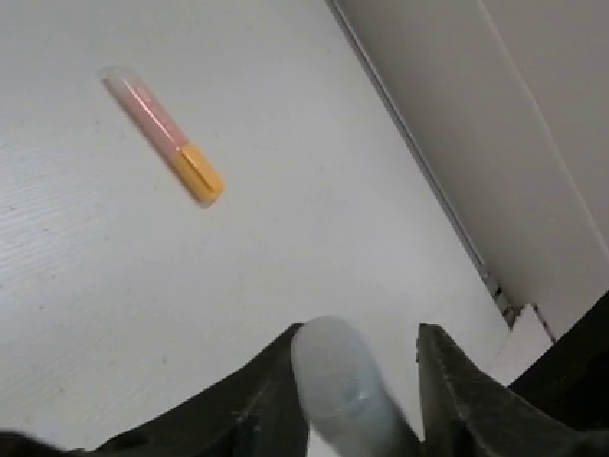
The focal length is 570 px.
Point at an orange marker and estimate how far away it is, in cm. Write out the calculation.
Pixel: (164, 137)
Opposite edges: (112, 67), (216, 198)
Size in pixels = √((216 - 112)² + (198 - 67)²) = 167 px
True size ≈ 12.4 cm
Distance from the camera = focal length × true size / size in pixels = 570 × 12.4 / 167 = 42.3 cm
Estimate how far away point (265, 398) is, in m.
0.095
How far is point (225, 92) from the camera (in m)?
0.510
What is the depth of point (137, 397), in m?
0.360
